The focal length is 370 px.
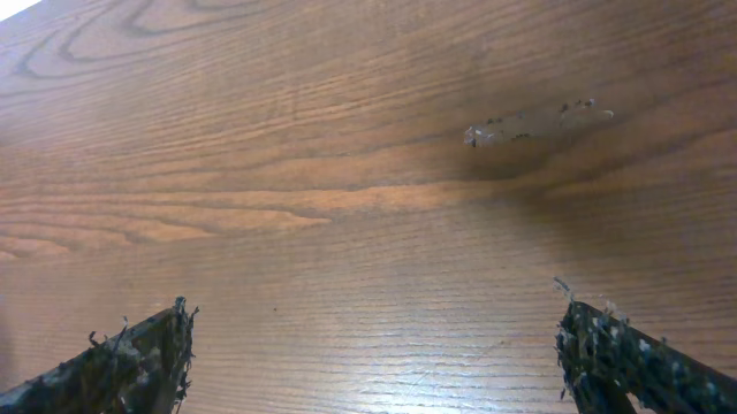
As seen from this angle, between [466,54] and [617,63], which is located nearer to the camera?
[617,63]

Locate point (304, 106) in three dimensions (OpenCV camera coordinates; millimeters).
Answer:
(-47, -78, 293)

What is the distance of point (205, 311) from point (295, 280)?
0.083 metres

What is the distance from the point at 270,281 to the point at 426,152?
0.144m

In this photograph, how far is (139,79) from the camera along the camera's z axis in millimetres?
381

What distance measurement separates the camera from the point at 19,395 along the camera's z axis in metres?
0.061

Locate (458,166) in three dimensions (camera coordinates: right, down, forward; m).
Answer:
(0.059, -0.025, 0.236)

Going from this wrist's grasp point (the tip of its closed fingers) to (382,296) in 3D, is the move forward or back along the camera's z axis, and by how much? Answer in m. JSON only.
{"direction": "forward", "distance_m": 0.142}

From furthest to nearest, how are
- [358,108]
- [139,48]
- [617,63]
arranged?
[139,48] → [358,108] → [617,63]

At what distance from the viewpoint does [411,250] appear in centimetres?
23.6

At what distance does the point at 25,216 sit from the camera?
40.7 cm

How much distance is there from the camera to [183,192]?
323 millimetres

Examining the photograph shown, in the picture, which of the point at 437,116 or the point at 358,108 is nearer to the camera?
the point at 437,116

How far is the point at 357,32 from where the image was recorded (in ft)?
0.947

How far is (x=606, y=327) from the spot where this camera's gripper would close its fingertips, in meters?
0.054

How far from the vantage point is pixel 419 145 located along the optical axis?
24.9 centimetres

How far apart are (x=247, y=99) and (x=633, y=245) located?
293 millimetres

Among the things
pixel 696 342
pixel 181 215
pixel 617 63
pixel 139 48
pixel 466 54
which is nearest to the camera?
pixel 696 342

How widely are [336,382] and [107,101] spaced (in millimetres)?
375

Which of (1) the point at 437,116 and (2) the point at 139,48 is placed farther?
(2) the point at 139,48

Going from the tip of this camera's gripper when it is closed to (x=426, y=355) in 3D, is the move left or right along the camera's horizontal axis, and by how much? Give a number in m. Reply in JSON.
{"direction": "right", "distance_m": 0.036}

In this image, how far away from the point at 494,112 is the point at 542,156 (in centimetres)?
4.1

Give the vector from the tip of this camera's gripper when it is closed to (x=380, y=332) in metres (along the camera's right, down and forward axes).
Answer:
(0.010, 0.045, 0.138)

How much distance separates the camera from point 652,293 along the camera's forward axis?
0.185m

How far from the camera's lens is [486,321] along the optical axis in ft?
0.693

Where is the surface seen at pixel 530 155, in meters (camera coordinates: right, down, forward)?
(0.098, -0.030, 0.222)
